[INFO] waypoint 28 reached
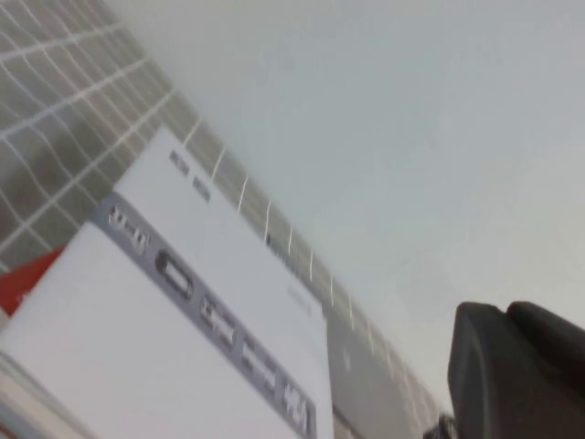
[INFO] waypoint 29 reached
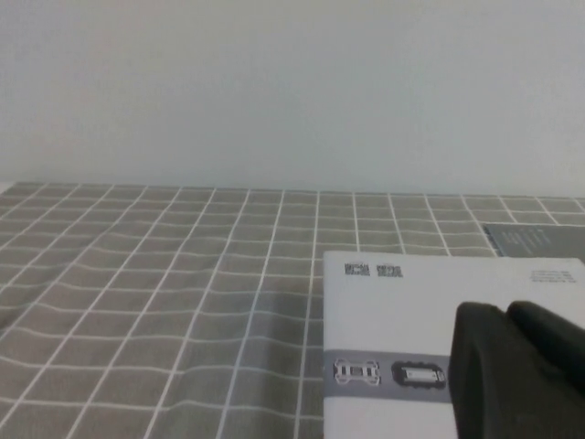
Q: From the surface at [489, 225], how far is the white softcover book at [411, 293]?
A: 0.29 m
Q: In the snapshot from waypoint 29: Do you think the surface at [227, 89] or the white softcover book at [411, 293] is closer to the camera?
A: The white softcover book at [411, 293]
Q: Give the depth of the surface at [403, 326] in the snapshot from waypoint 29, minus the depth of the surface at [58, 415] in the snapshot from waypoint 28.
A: 0.18 m
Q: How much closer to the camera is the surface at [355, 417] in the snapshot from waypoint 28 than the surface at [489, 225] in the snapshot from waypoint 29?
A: 0.09 m
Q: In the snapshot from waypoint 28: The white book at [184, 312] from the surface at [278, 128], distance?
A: 0.49 m
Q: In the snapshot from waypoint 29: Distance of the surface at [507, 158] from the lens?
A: 0.74 m
